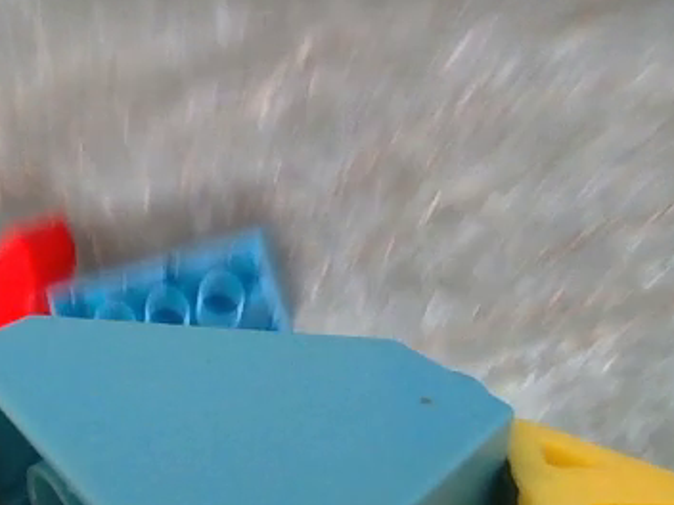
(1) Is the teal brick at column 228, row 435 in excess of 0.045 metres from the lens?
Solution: yes
